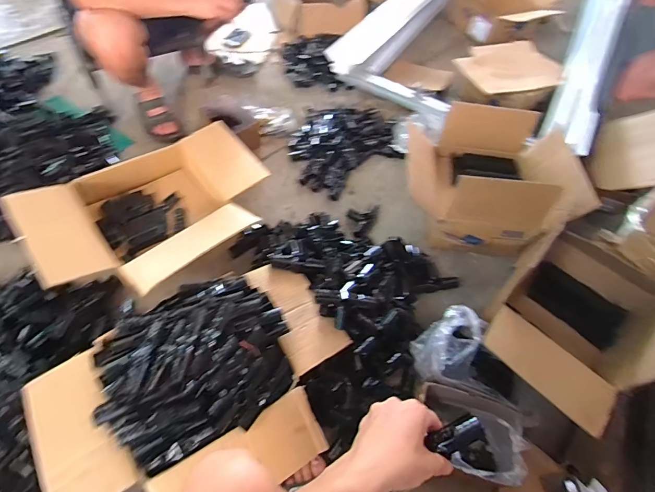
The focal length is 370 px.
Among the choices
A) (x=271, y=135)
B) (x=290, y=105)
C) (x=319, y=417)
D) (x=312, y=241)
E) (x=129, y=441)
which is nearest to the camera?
(x=129, y=441)

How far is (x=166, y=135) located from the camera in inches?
50.71

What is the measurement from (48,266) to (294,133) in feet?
2.861

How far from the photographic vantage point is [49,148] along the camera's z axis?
3.363 feet

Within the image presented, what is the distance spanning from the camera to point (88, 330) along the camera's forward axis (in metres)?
0.798

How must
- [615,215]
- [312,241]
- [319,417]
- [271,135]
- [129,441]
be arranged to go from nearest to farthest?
1. [129,441]
2. [319,417]
3. [312,241]
4. [615,215]
5. [271,135]

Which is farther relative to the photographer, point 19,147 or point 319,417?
point 19,147

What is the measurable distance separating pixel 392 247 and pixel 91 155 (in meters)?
0.947

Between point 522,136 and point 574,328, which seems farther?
point 522,136

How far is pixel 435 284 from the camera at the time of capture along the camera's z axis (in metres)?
1.031

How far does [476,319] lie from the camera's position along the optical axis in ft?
2.780

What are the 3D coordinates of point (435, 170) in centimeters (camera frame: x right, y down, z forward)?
(32.8, -23.0, 113.6)

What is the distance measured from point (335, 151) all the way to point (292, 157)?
0.149m

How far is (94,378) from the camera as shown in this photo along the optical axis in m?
0.673

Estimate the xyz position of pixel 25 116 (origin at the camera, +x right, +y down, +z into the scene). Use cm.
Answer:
(-100.1, -42.7, 120.2)

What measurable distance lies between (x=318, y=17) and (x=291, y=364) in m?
1.690

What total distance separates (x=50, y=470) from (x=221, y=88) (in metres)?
1.325

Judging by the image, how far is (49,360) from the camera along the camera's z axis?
0.731m

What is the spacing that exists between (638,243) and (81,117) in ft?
5.564

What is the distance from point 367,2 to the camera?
177.3 centimetres

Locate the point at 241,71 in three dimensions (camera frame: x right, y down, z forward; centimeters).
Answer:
(-35.6, -72.0, 151.9)

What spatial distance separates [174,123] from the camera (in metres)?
1.281

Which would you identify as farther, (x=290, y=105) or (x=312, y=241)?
(x=290, y=105)
